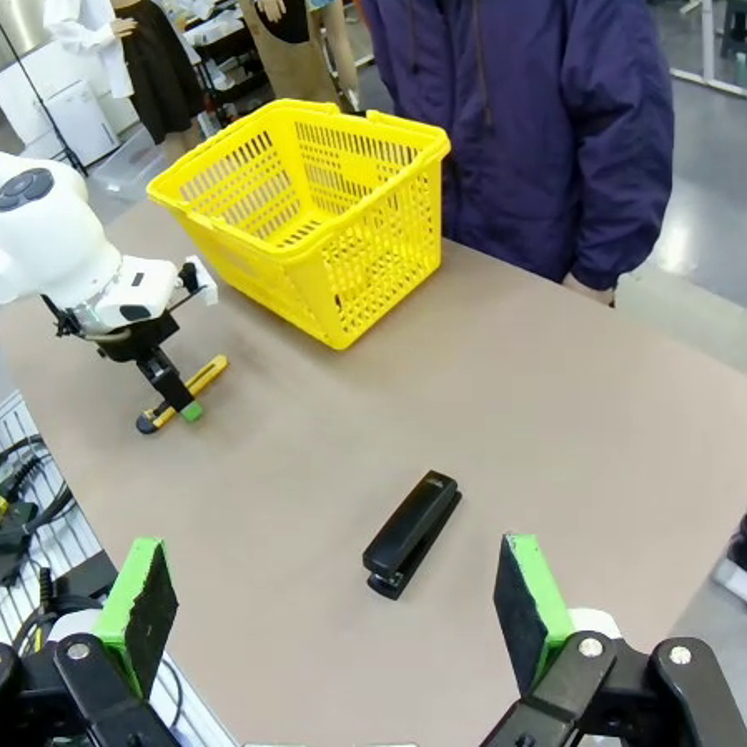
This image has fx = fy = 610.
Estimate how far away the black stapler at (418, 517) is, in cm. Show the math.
Physical size ≈ 11.8 cm
Opposite edges: (373, 587), (444, 477)
Size in the image = √((444 - 373)² + (587 - 477)²) = 131 px
Distance from the camera = focal length · physical size / size in the image = 610 · 11.8 / 131 = 54.9 cm
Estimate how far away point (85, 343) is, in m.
0.915
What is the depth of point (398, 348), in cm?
70.5
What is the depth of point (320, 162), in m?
0.854
